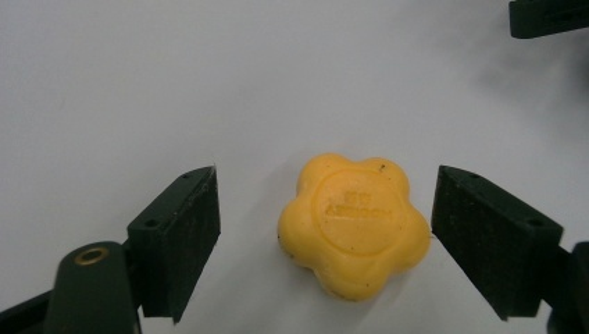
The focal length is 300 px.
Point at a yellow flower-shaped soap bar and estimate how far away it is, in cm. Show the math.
Location: (354, 230)
Edges: (303, 170), (403, 270)
Apparent size = sqrt((403 - 303)^2 + (270 - 170)^2) = 141 px
True size: about 5.9 cm
Depth = focal length * true size / apparent size = 300 * 5.9 / 141 = 12.6 cm
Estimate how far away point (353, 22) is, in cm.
23.2
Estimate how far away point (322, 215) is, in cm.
12.2
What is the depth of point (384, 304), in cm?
13.9
